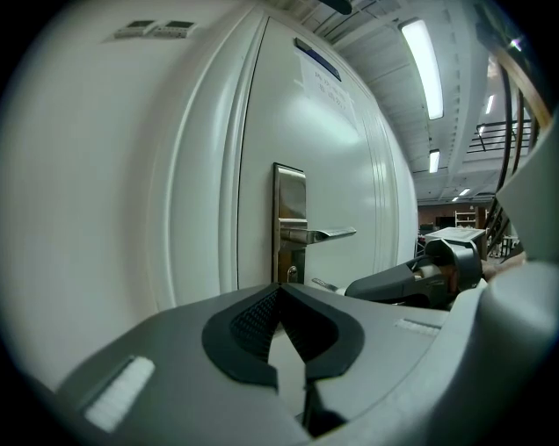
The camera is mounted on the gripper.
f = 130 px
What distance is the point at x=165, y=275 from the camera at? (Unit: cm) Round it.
12
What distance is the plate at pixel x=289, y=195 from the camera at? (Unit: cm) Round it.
23
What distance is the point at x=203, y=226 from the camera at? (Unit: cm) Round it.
15
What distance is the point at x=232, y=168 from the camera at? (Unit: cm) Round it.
18
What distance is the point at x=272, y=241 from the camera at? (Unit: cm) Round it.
22
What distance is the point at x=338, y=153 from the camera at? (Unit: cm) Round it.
33
